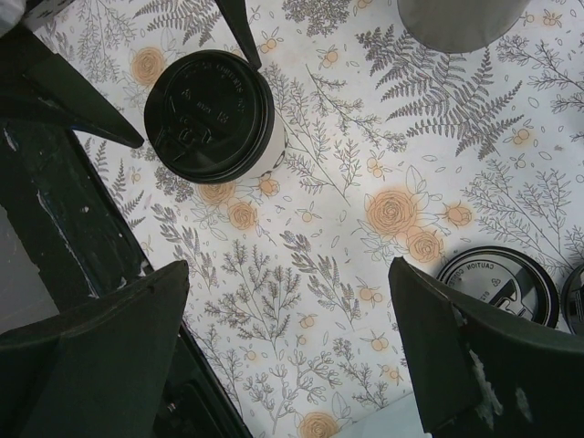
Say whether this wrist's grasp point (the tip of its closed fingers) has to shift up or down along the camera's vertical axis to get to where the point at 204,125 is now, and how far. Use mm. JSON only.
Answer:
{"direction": "up", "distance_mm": 82}

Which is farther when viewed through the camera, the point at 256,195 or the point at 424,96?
the point at 256,195

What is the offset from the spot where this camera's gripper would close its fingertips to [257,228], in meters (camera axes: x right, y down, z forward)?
(-0.032, -0.014, 0.201)

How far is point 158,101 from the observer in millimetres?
238

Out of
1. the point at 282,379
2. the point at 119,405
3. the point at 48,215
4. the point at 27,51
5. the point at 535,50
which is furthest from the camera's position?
the point at 48,215

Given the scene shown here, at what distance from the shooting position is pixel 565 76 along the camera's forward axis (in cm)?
28.7

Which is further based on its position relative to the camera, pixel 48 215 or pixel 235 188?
pixel 48 215

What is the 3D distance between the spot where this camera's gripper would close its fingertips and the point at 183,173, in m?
0.12

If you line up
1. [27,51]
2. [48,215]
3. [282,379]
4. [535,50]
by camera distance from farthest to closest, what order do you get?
[48,215] > [282,379] > [535,50] > [27,51]

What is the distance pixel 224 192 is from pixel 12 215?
0.887 feet

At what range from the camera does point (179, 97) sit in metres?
0.23

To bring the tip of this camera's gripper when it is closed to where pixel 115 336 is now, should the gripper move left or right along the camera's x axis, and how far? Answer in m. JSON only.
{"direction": "left", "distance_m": 0.042}

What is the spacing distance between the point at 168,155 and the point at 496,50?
0.28 m

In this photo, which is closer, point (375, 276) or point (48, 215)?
point (375, 276)

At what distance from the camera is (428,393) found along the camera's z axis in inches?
4.25

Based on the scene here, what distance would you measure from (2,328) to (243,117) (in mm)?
422

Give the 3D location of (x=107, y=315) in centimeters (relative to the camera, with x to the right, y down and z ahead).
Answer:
(-4.6, 2.3, 8.8)

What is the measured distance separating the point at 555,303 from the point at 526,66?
0.19 meters

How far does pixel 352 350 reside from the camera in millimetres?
333

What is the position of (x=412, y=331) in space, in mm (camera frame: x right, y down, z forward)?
(41, 37, 122)

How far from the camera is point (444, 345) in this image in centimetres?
9.7

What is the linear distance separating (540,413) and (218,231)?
0.32 m

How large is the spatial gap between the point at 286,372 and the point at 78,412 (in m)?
0.30

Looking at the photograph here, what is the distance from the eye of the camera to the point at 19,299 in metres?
0.42

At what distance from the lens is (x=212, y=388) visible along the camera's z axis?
368 mm

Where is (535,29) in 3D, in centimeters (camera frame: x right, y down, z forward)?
(19.9, -15.9, 29.1)

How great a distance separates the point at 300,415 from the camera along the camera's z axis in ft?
1.14
